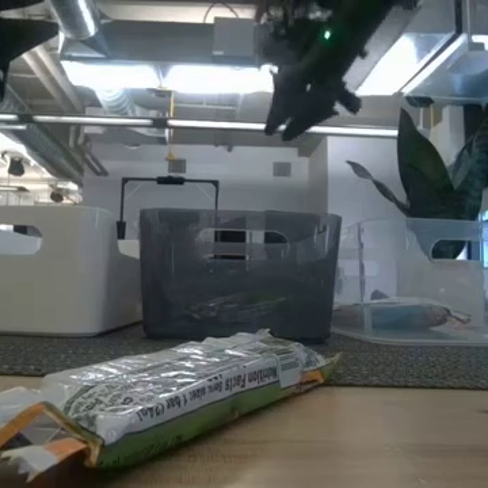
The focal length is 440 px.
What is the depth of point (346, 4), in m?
0.50
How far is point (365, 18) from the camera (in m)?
0.50
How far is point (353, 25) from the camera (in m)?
0.50
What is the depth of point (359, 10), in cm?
49.5
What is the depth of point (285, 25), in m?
0.54
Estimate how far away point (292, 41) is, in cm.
55.4
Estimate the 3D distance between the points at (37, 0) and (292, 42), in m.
0.32
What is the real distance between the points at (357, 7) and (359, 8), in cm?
0.3
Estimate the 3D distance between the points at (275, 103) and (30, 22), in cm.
29.7
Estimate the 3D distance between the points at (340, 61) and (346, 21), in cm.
4.3
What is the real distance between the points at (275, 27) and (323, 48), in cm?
7.2
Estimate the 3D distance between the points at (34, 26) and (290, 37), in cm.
30.7
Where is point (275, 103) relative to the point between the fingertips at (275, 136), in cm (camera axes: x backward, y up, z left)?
3.8, 3.2, 0.6
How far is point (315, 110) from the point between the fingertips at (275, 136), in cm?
6.0
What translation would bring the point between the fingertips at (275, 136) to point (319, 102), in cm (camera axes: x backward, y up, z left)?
1.5, 4.1, -5.5
